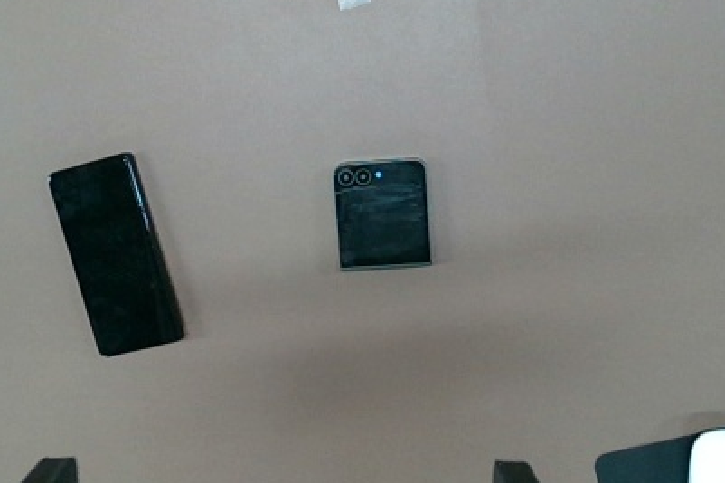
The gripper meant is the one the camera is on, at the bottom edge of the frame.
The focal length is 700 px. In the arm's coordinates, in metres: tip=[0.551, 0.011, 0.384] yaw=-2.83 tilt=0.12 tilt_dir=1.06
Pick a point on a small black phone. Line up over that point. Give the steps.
Small black phone: pixel (382, 214)
Spot straight below the gripper: (362, 207)
Error right in the image ≈ 0.016 m
Error up in the image ≈ -0.005 m
Image right, in the arm's axes = (cos(yaw), sin(yaw)) = (cos(-2.83), sin(-2.83)) = (-0.952, -0.307)
Image up, in the arm's axes = (-sin(yaw), cos(yaw)) = (0.307, -0.952)
Move = error right × image right + error up × image up = 0.016 × (-0.952, -0.307) + (-0.005) × (0.307, -0.952) = (-0.017, 0.000) m
Goal = tip + move = (0.551, 0.011) + (-0.017, 0.000) = (0.534, 0.011) m
Distance to move = √((-0.017)² + 0.000²) = 0.017 m
Lined up before moving (within 0.02 m)? 0.017 < 0.02, so yes
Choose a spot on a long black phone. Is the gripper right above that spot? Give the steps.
Long black phone: pixel (114, 254)
Spot straight below the gripper: (362, 207)
Error right in the image ≈ -0.200 m
Error up in the image ≈ -0.037 m
Image right, in the arm's axes = (cos(yaw), sin(yaw)) = (cos(-2.83), sin(-2.83)) = (-0.952, -0.307)
Image up, in the arm's axes = (-sin(yaw), cos(yaw)) = (0.307, -0.952)
Move = error right × image right + error up × image up = -0.200 × (-0.952, -0.307) + (-0.037) × (0.307, -0.952) = (0.179, 0.097) m
Goal = tip + move = (0.551, 0.011) + (0.179, 0.097) = (0.730, 0.108) m
Distance to move = √(0.179² + 0.097²) = 0.204 m
Lined up (within 0.02 m)? 0.204 ≥ 0.02, so no
